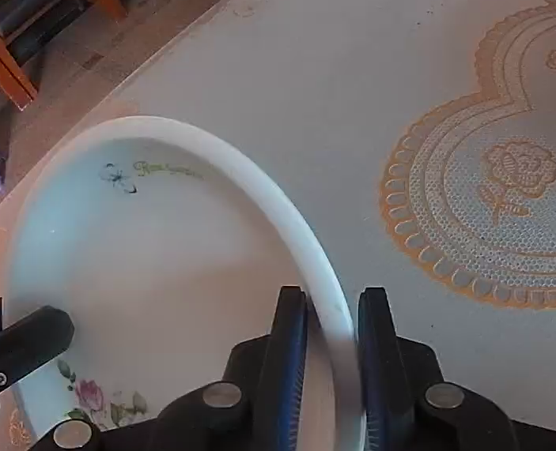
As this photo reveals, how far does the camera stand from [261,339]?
4.00 inches

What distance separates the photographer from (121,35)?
2118 mm

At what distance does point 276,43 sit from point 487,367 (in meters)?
0.23

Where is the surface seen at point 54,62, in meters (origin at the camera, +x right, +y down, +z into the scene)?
(-1.180, -0.806, 2.240)

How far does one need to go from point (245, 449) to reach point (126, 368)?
105 mm

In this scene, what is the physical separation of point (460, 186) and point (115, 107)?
0.752 feet

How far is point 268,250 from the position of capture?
0.456 ft

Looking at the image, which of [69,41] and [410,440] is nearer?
[410,440]

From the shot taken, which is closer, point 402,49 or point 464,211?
point 464,211

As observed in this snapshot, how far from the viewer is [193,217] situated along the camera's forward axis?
153mm

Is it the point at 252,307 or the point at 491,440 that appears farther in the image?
the point at 252,307

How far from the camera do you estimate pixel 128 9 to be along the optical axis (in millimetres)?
2275

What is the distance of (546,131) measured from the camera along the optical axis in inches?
7.55

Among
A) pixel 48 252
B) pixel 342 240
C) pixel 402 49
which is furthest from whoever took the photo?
pixel 402 49

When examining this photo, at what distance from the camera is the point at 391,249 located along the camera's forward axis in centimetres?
18.9

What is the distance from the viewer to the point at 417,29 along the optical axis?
0.26m

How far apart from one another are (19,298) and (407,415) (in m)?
0.15

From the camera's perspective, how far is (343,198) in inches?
8.24

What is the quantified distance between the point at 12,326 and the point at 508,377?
17.3 cm

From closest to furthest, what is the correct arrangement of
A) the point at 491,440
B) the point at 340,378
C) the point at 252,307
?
the point at 491,440 → the point at 340,378 → the point at 252,307

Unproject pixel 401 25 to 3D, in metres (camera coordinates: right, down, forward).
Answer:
(0.072, -0.118, 0.263)

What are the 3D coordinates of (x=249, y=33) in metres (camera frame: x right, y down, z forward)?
(-0.021, -0.126, 0.305)

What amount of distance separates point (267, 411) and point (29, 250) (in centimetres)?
12.7
